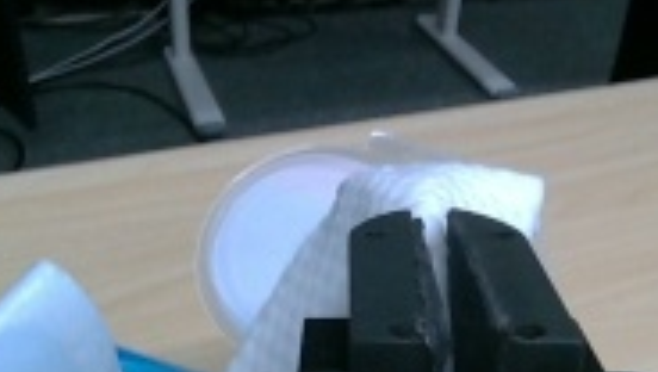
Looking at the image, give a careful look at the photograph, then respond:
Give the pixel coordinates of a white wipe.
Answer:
(463, 198)

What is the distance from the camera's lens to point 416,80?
1991mm

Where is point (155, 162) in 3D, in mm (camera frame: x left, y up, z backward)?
(88, 12, -398)

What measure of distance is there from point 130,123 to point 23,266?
1.499m

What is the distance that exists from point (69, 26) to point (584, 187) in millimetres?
2047

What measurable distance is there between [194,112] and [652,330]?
5.065 feet

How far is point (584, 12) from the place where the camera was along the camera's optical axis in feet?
8.180

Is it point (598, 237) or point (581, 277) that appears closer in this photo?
point (581, 277)

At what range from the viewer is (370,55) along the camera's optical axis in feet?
6.902

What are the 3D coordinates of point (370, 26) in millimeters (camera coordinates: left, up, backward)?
(-121, 459, -2261)

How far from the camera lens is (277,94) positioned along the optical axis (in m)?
1.881

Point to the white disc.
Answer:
(273, 230)

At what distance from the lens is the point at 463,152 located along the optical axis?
0.420m

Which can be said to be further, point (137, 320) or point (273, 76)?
point (273, 76)

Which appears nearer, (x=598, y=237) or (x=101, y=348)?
(x=101, y=348)

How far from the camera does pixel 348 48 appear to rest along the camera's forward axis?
6.978 ft

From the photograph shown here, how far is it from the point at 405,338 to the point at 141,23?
84.53 inches

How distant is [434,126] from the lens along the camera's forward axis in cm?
44.4

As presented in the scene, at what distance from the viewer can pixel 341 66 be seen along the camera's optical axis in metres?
2.039
